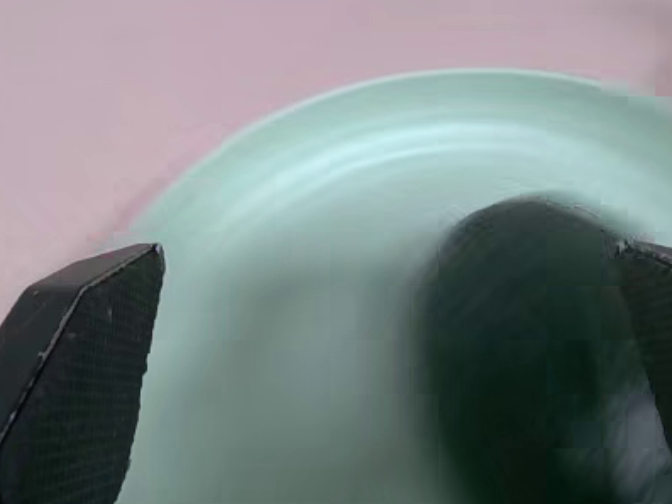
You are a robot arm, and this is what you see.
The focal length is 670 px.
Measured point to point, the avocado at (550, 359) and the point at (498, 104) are 11.0cm apart.
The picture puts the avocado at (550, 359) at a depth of 12.0cm.
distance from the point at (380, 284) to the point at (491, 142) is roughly 6.1cm
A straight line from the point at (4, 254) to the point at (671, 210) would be 19.4cm long.
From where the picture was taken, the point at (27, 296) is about 7.5cm away.
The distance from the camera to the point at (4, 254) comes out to 19.9cm.
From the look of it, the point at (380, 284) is 18.1cm from the camera.
